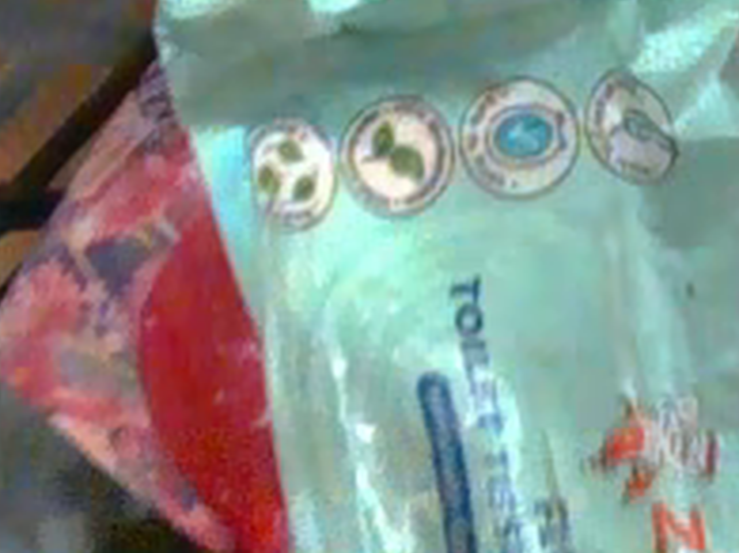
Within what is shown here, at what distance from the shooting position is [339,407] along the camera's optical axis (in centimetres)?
15.3

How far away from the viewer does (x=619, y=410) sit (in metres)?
0.144

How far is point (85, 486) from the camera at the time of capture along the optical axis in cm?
25.7

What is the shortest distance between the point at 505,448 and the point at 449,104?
1.63 inches

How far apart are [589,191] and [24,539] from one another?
16.3 cm

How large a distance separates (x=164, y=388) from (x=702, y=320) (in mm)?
87

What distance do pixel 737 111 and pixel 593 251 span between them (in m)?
0.026

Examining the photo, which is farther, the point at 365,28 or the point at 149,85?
the point at 149,85

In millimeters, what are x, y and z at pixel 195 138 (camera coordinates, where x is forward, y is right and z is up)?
(164, -21, 18)

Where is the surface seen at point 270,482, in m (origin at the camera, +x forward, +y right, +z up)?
(0.191, -0.014, -0.031)

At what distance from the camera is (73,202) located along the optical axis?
0.197 m

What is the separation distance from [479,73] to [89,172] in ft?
0.238

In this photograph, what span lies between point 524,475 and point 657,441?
0.016 m

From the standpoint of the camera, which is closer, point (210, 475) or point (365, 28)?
point (365, 28)

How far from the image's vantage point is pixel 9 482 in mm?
257

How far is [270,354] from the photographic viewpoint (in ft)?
0.517

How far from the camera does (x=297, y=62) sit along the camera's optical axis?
0.161 m

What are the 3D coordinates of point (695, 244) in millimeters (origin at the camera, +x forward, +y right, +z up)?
(146, 39, 4)

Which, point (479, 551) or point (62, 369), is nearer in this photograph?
point (479, 551)

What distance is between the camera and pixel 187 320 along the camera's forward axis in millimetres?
191

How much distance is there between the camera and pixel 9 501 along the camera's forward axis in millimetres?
259
